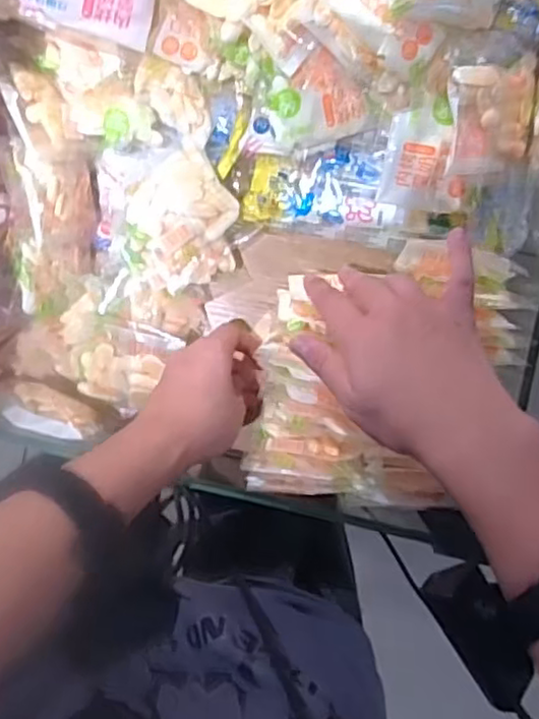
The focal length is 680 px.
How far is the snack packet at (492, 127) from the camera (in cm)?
48.4
